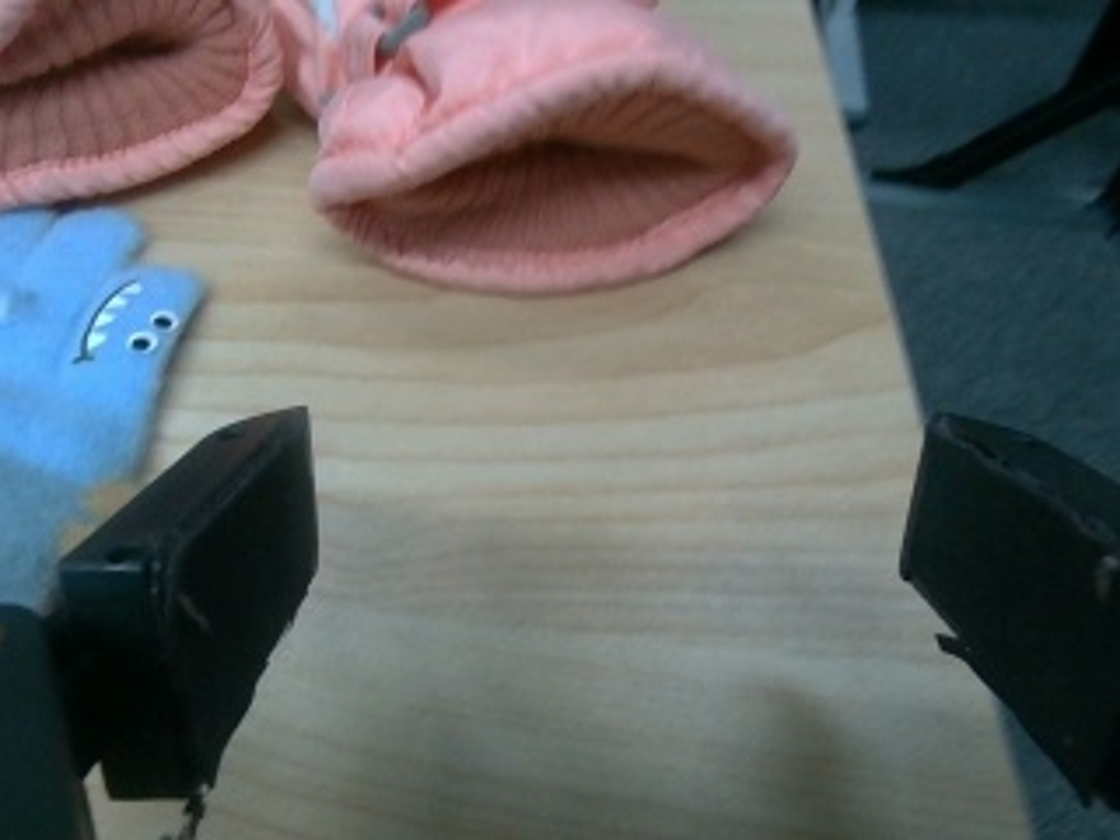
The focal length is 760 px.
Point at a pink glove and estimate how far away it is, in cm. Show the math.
Pixel: (554, 187)
Endpoints: (323, 147), (792, 147)
Span in pixels = 792 - 323 = 469 px
Real span ≈ 9.7 cm
Depth = focal length * real span / span in pixels = 760 * 9.7 / 469 = 15.7 cm
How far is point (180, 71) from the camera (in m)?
0.19
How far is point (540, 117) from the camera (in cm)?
13.6
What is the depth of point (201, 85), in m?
0.19
